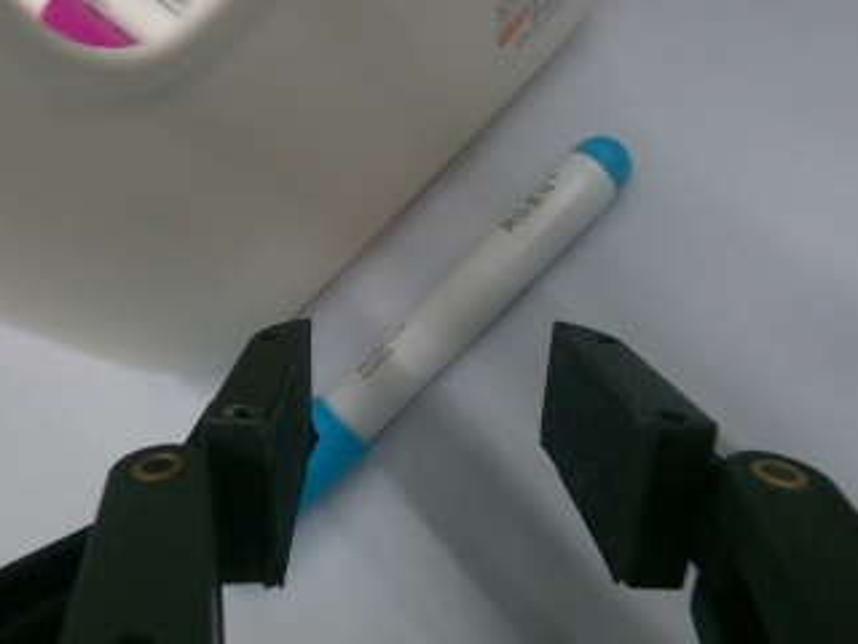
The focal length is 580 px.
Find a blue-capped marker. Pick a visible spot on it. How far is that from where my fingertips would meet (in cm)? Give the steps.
Where the fingertips would meet: at (418, 356), depth ≈ 11.2 cm
Blue-capped marker: at (575, 194), depth ≈ 12.9 cm
Ahead = object depth − fingertip depth = 12.9 − 11.2 = 1.7 cm
Right of the fingertips ≈ 3.6 cm
Down from the fingertips ≈ -3.5 cm
Total distance = √(ahead² + right² + down²) = √(1.7² + 3.6² + (-3.5)²) = 5.3 cm
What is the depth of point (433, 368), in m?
0.127
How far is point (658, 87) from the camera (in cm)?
14.9
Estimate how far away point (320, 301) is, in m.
0.151
